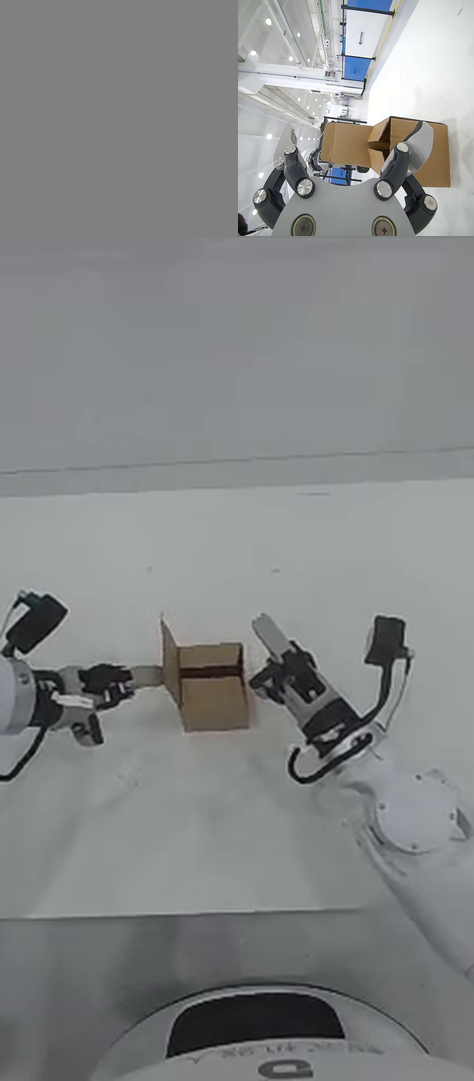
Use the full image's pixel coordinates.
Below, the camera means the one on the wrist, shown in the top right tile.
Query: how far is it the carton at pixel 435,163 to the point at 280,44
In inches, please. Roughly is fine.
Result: approx. 200 in
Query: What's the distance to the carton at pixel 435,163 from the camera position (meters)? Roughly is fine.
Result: approx. 0.13 m
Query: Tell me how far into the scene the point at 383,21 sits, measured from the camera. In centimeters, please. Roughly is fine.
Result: approx. 240 cm
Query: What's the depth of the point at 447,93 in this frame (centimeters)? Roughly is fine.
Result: approx. 15 cm
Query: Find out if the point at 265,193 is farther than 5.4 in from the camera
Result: no
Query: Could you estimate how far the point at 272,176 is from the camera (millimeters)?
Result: approx. 74 mm
